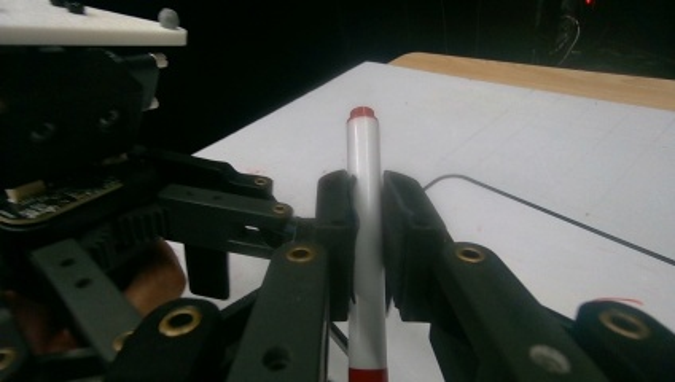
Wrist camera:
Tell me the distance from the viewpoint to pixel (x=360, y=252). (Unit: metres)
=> about 0.09 m
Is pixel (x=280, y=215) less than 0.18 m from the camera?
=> yes
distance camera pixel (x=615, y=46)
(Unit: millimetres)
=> about 1484 mm
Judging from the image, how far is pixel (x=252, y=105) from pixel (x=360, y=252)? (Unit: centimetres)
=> about 111 cm
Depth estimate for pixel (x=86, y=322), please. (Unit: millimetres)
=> about 65 mm
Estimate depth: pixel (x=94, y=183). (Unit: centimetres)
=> about 12 cm
